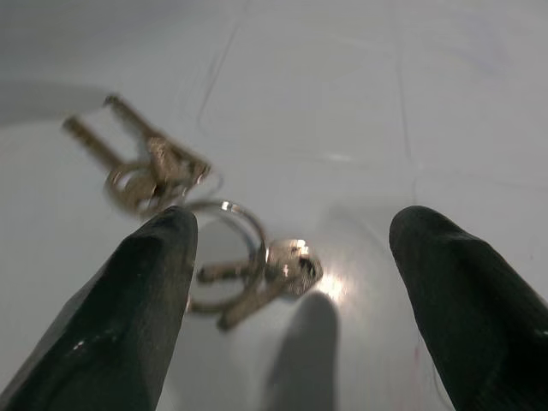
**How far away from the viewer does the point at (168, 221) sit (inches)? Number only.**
3.4

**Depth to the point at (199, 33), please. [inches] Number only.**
8.0

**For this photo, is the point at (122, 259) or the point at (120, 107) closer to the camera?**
point at (122, 259)

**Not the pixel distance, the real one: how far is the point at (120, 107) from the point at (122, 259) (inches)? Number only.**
4.3

